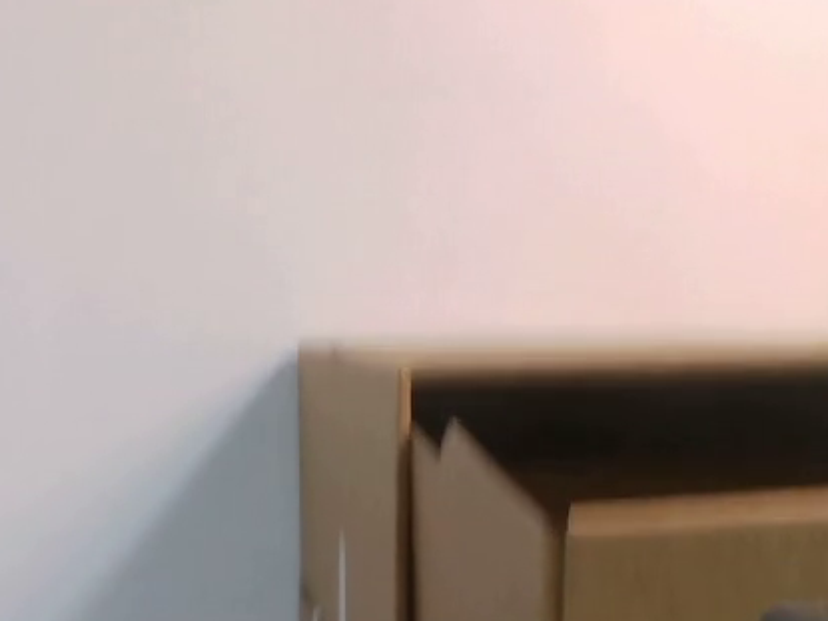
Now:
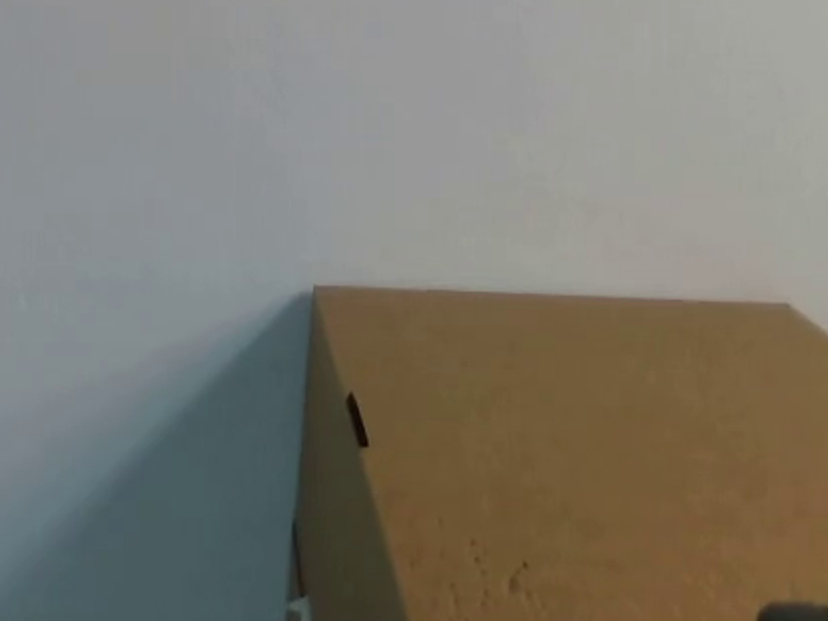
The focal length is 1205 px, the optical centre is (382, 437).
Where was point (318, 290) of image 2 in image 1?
[302, 343]
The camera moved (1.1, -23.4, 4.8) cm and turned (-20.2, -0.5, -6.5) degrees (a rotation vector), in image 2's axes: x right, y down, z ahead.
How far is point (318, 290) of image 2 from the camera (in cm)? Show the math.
In image 1: (302, 343)
Lens distortion: small
With the camera's turn undone = (302, 343) rotated by (20.2, 0.5, 6.5) degrees = (343, -124)
Parallax in y = -124 - 290 = -414 px
Pixels from centre = -124 - 437 = -561 px
Depth = (focal length * move down - pixels from centre * move ahead) / parallax = (1205 * (-23.4) - (-561) * 4.8) / (-414) = (-28197 - (-2692.8)) / (-414) = -25504.2 / (-414) = 61.6 cm
